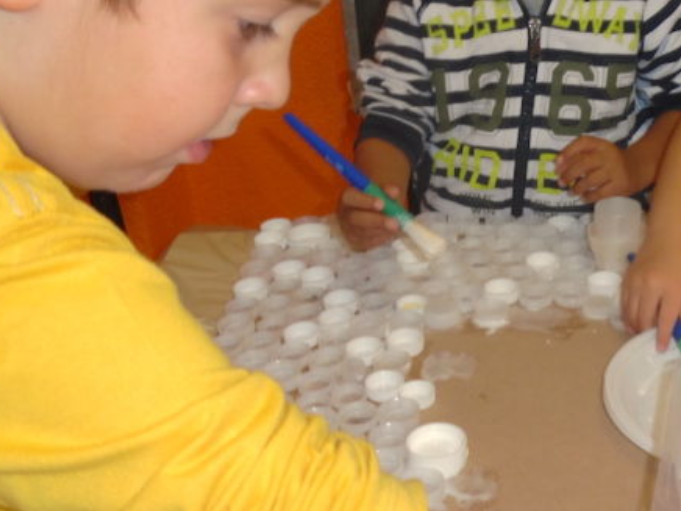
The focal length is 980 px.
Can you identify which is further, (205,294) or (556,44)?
(556,44)

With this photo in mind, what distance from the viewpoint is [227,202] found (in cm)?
212

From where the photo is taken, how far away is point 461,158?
4.53 feet

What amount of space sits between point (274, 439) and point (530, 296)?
1.67 ft

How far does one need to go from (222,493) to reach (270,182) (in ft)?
5.47

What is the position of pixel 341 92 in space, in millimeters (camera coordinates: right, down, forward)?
(7, -314, 1938)

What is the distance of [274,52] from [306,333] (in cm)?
39

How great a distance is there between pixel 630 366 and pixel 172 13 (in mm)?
479

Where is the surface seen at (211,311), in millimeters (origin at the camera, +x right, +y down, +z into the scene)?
(-119, 54, 970)

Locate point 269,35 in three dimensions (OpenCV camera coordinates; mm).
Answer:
(-36, -119, 547)

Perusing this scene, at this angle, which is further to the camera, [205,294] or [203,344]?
[205,294]

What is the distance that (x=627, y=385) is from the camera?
769 millimetres

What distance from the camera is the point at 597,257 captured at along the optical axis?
96 centimetres

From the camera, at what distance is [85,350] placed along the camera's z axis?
17.4 inches

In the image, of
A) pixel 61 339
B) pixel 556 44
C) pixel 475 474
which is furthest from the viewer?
pixel 556 44

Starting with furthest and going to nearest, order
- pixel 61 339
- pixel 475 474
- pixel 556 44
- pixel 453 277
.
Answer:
1. pixel 556 44
2. pixel 453 277
3. pixel 475 474
4. pixel 61 339

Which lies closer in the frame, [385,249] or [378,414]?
[378,414]

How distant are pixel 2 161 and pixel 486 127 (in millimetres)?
946

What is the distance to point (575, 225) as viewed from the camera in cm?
103

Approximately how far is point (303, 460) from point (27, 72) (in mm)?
240

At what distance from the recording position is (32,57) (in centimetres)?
52

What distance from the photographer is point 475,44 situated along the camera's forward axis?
133 centimetres

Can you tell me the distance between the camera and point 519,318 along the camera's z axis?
89 centimetres
